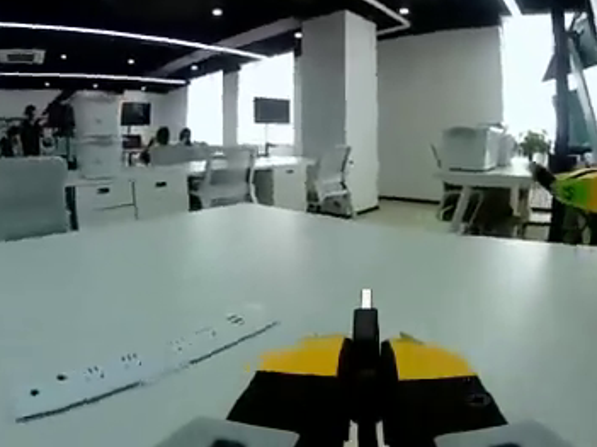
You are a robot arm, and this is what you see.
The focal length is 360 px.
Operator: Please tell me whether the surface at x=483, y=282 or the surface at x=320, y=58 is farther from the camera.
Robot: surface at x=320, y=58
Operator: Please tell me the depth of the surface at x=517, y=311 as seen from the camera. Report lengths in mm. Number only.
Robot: 340
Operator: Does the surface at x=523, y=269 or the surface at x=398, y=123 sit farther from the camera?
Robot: surface at x=398, y=123
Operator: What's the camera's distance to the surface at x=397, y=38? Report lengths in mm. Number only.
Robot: 4854
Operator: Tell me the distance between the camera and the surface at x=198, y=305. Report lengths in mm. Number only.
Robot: 426
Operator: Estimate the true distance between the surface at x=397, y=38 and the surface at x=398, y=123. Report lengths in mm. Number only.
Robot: 1363
